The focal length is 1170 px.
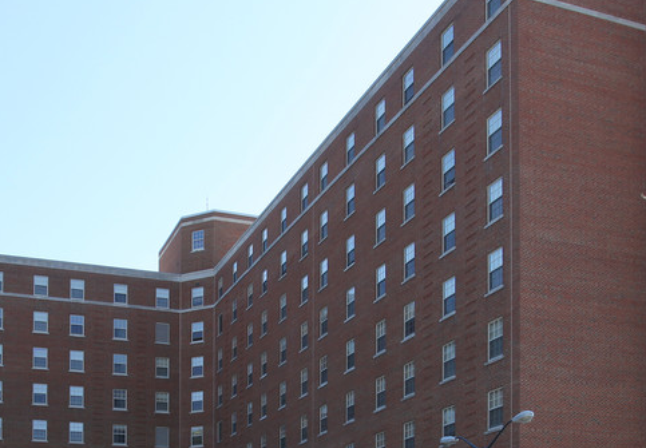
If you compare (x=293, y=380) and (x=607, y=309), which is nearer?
(x=607, y=309)

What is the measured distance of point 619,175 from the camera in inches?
1801

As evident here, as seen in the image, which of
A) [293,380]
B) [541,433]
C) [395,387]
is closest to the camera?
[541,433]

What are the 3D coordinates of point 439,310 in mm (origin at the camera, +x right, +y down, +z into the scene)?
(4817, 3651, 49365)

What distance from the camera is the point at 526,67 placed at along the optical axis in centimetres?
4503

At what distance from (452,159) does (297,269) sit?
19656 mm

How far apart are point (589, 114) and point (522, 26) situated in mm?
4188

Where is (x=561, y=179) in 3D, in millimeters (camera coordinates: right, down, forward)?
(8769, -1597, 44656)

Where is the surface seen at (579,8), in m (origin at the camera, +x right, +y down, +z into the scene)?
(9.71, -8.17, 46.40)

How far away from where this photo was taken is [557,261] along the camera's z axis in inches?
1728

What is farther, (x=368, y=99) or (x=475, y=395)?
(x=368, y=99)

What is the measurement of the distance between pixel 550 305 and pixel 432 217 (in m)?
8.93

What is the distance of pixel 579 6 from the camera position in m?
46.5

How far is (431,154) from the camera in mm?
51627

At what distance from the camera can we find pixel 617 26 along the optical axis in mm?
47084

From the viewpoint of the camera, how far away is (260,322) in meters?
73.8

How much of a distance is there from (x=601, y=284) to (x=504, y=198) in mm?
4723

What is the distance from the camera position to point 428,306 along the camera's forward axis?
165ft

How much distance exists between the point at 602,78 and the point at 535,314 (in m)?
9.86

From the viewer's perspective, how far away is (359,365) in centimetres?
5720

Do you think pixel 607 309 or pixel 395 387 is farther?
pixel 395 387

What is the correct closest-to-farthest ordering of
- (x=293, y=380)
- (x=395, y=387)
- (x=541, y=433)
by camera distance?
(x=541, y=433), (x=395, y=387), (x=293, y=380)

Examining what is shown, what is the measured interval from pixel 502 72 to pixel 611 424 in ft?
45.4
